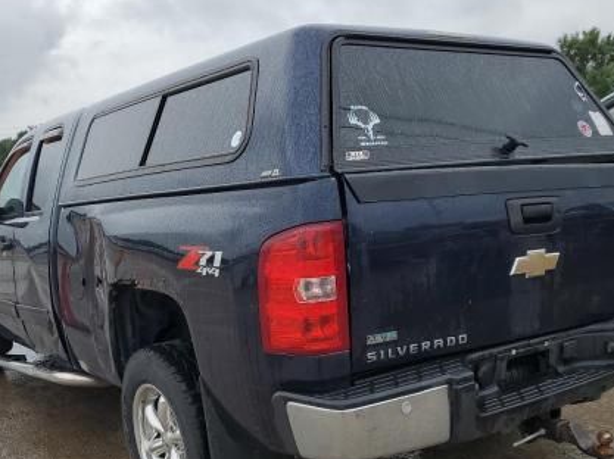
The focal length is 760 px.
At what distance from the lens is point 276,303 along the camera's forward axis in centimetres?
242

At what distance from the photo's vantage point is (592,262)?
9.81 feet

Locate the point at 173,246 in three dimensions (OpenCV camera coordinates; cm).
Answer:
(-51, 6, 289)

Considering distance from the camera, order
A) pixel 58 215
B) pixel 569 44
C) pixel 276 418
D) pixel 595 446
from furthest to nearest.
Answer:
pixel 569 44
pixel 58 215
pixel 595 446
pixel 276 418

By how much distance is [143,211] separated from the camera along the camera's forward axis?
10.5 ft

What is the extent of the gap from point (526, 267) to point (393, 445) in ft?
2.77

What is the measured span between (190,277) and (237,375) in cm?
42

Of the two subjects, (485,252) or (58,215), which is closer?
(485,252)

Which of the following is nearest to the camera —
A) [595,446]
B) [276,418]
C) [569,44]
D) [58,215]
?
[276,418]

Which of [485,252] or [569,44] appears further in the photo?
[569,44]

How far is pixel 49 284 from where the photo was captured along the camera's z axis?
4139 mm

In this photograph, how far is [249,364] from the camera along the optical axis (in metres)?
2.53

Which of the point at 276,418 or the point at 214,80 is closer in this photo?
the point at 276,418

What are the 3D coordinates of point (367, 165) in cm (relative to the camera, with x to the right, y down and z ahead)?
(20, -21, 258)

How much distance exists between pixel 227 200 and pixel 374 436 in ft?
3.17

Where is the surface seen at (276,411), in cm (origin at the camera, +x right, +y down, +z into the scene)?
(-10, 60, 247)

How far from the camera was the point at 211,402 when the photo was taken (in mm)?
2787

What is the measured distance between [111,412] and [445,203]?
3188 mm

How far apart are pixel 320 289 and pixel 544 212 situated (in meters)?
0.96

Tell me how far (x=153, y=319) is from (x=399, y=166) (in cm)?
143

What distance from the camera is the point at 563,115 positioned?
11.1ft

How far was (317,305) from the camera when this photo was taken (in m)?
2.39

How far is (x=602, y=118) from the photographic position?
139 inches
